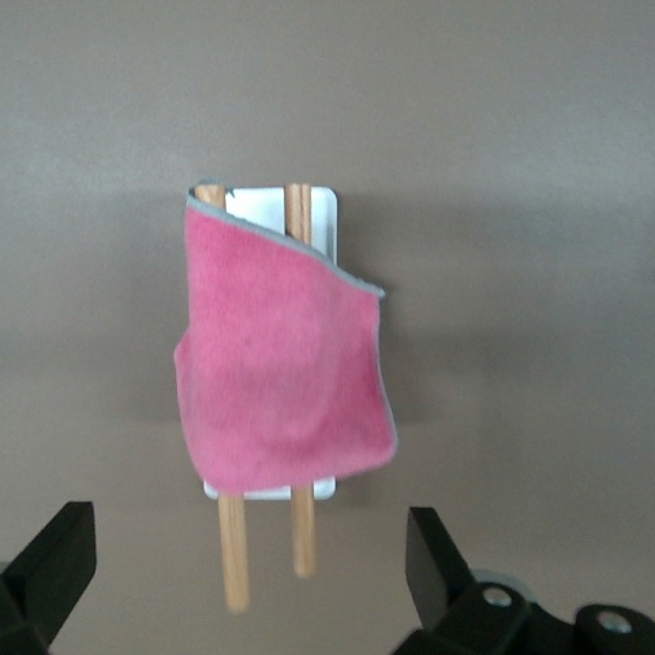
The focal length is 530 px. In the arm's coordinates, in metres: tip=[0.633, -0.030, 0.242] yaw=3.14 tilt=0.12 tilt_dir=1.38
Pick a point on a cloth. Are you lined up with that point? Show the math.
Cloth: at (281, 369)
Spot straight below the gripper: (271, 403)
Gap right in the picture ~ 0.006 m
Gap up in the picture ~ 0.018 m
Picture right, in the arm's axes = (cos(yaw), sin(yaw)) = (cos(3.14), sin(3.14)) = (-1.000, 0.002)
Picture up, in the arm's axes = (-sin(yaw), cos(yaw)) = (-0.002, -1.000)
Move = gap right * picture right + gap up * picture up = 0.006 * (-1.000, 0.002) + 0.018 * (-0.002, -1.000) = (-0.006, -0.018) m
New position = tip + move = (0.633, -0.030) + (-0.006, -0.018) = (0.627, -0.048) m
Length of the move = sqrt((-0.006)**2 + (-0.018)**2) = 0.019 m
Lined up (within 0.02 m)? 0.019 < 0.02, so yes
